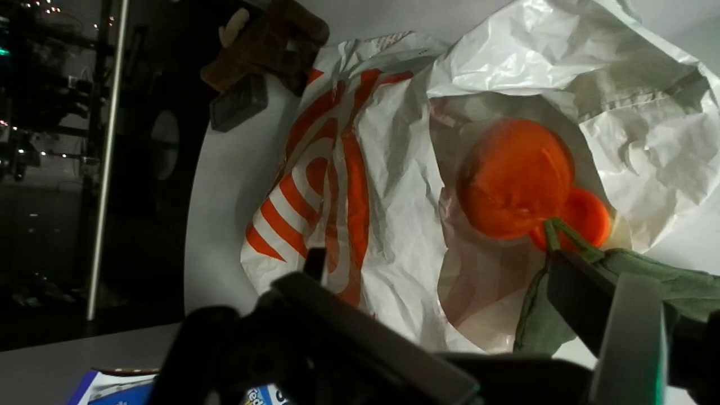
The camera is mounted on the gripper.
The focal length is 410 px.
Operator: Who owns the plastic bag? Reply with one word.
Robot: Unknown
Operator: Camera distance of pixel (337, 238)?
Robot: 34.1cm
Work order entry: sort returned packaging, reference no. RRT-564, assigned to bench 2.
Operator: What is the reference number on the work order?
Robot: The reference number is RRT-564.
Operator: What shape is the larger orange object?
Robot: Roughly round
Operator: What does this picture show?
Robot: A robot gripper reaches toward a white plastic bag with a red pattern, which has round orange objects and some green material at its opening, on a light surface with a few other items nearby.
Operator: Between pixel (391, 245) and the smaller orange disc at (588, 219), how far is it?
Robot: 11.9cm
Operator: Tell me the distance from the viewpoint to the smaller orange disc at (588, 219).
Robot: 24.6cm
